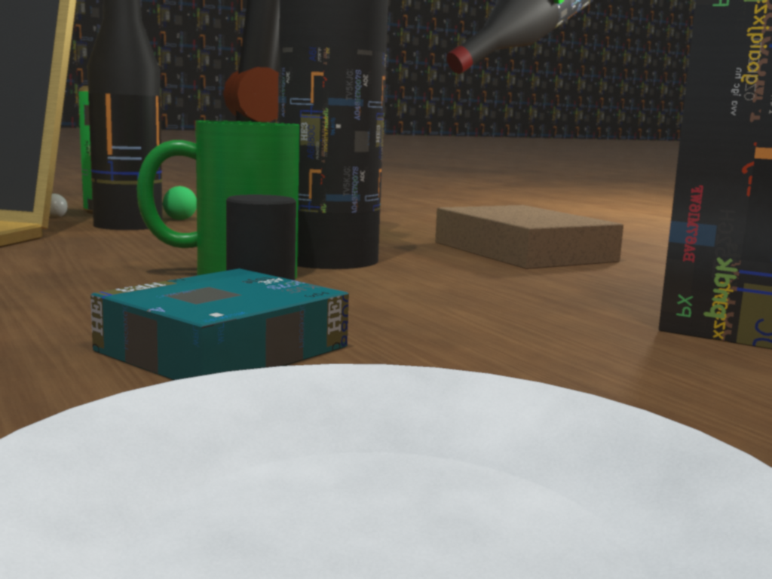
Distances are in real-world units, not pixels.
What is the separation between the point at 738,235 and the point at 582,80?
396.7 centimetres

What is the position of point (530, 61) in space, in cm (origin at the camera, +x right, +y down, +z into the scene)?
(69.7, -110.1, 397.1)

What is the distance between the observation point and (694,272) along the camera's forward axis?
43.1cm

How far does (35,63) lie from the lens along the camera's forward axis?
66.5 cm

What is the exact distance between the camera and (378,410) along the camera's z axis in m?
0.282

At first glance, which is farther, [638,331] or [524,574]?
[638,331]

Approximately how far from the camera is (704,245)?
1.398 ft

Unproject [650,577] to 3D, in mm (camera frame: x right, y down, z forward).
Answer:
(64, 69, 198)

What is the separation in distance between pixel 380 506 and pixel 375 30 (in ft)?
1.335

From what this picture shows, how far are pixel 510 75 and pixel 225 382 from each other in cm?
384.9

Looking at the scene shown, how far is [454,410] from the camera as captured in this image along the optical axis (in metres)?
0.282

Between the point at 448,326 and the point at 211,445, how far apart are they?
20.7 centimetres

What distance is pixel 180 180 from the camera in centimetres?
118.2

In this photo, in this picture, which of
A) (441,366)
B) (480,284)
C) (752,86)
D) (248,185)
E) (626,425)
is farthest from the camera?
(480,284)

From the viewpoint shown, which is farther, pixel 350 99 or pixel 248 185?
pixel 350 99

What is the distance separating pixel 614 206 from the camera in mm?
1061

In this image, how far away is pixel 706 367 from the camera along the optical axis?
15.10 inches
